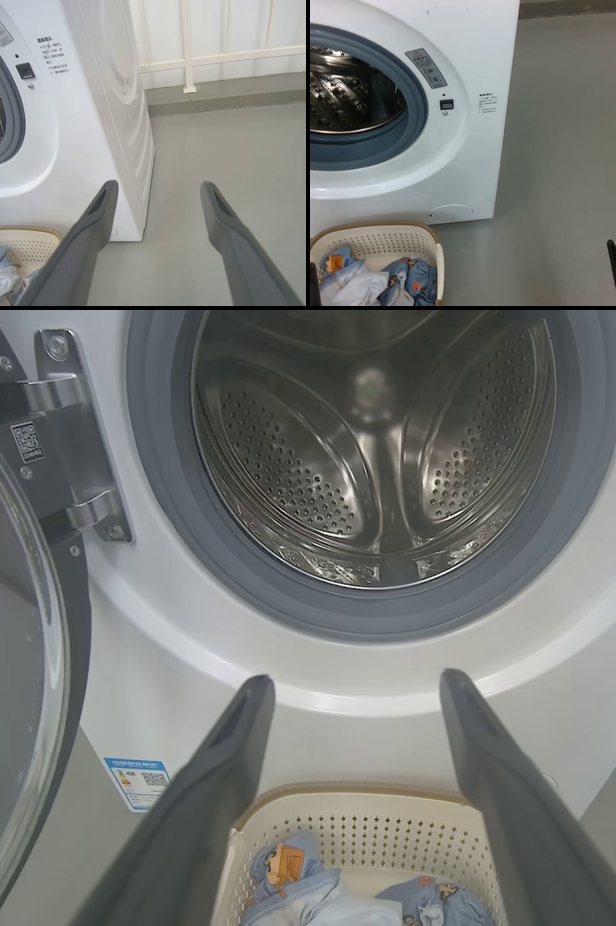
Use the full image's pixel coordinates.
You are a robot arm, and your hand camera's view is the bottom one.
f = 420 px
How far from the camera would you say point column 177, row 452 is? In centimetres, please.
Point column 177, row 452 sits about 30.0 cm away.
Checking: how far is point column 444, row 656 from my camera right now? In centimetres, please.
It's 38.0 cm away.
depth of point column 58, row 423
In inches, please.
I'd estimate 10.6 in.
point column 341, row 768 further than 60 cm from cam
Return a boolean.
False
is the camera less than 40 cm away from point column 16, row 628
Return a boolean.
True
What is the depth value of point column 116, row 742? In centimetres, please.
About 46.3 cm from the camera.
